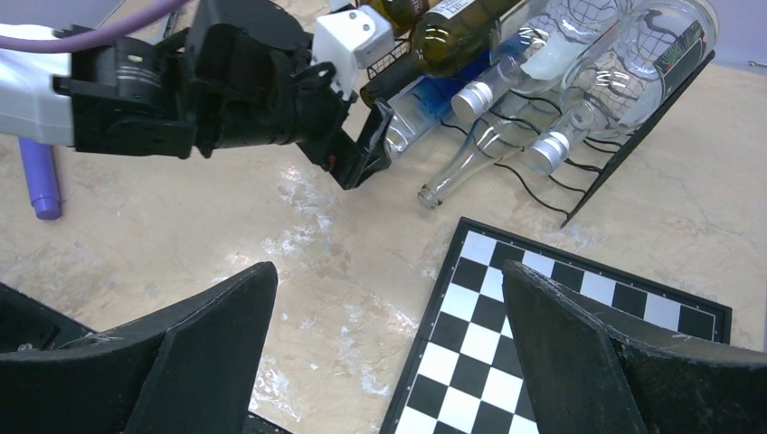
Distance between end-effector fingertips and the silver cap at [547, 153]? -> approx 269 mm
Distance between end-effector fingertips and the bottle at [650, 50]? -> approx 384 mm
